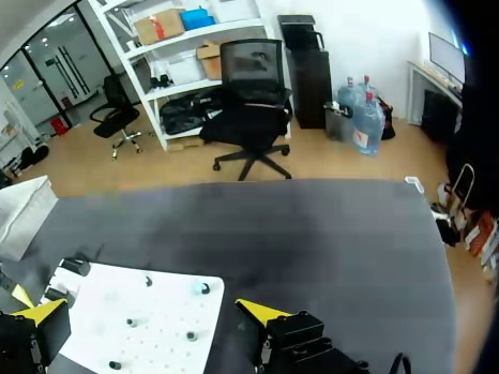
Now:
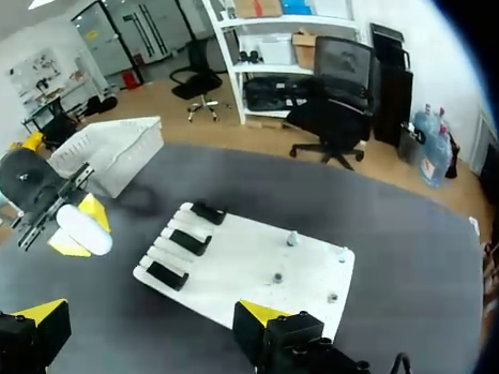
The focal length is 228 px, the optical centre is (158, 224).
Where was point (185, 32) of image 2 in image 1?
[104, 68]
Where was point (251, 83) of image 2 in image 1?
[166, 107]
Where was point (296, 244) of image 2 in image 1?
[154, 283]
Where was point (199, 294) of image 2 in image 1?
[73, 342]
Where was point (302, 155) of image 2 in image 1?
[225, 167]
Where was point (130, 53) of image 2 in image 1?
[55, 98]
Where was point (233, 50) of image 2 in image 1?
[144, 79]
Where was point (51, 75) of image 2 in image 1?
out of view
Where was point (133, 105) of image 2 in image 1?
[62, 151]
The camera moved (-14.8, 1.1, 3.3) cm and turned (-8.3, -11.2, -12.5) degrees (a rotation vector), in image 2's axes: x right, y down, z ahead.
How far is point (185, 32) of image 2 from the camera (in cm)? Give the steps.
In image 1: (104, 68)
Lens distortion: too large to triangulate
Depth: about 270.4 cm
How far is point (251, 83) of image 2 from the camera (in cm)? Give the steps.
In image 1: (166, 107)
Lens distortion: too large to triangulate
Depth: about 155.9 cm
